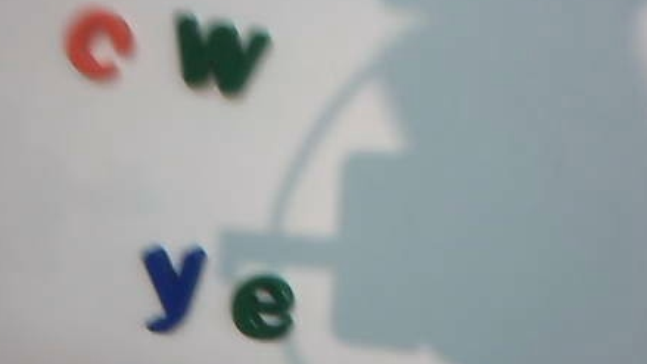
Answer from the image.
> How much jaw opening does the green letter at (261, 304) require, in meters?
0.022 meters
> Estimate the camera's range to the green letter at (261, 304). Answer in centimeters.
23.6 centimeters
